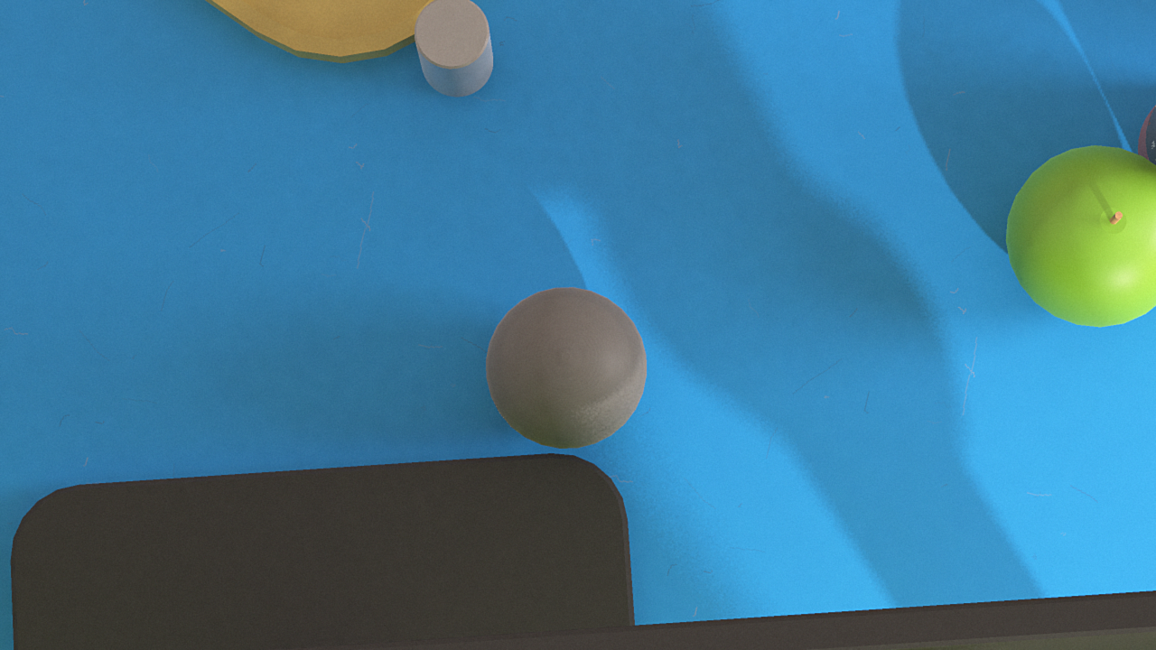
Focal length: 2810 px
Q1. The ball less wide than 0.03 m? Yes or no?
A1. No

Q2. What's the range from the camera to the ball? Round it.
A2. 0.96 m, roughly.

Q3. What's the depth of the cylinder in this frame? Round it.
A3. Roughly 0.99 m.

